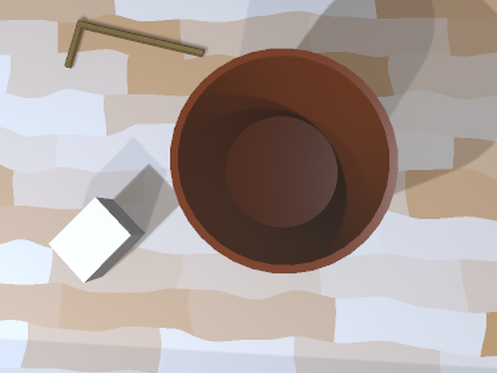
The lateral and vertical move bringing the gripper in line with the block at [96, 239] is 3.9 centimeters to the left and 12.5 centimeters down.
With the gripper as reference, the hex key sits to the left.
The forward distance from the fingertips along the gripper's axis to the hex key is 25.6 centimeters.
